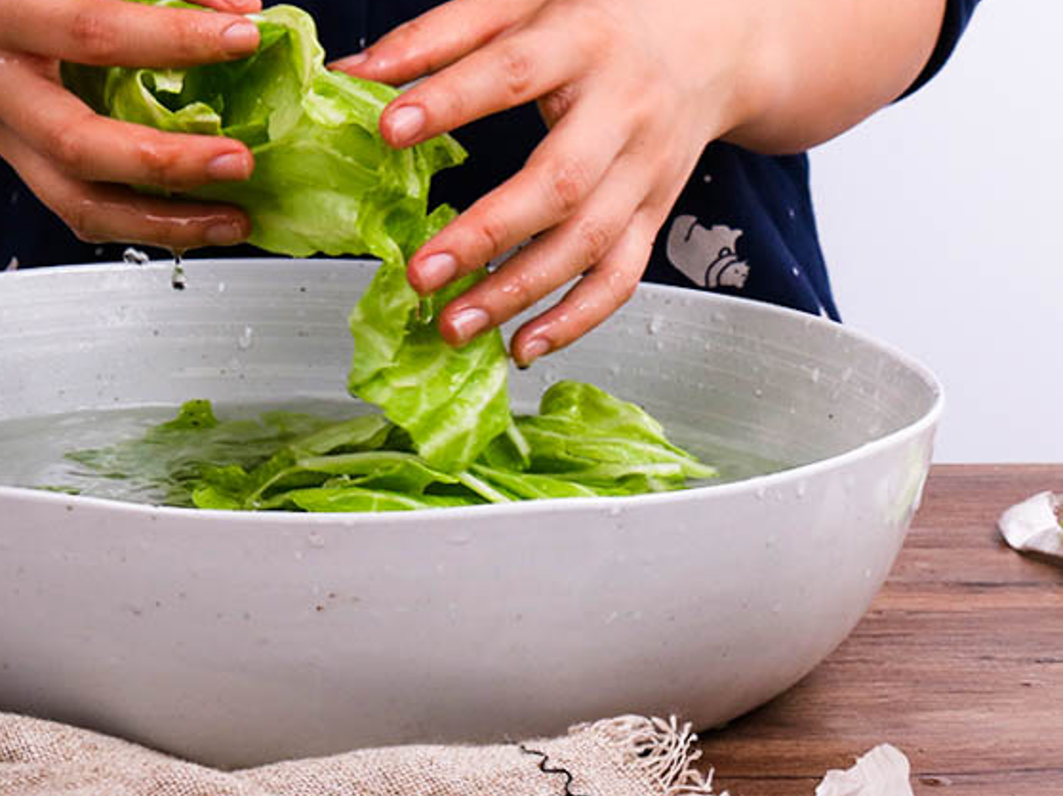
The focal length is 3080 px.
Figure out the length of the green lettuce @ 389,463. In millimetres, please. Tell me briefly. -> My estimate is 231 mm.
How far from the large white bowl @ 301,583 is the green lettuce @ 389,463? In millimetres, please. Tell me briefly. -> It comes to 135 mm.
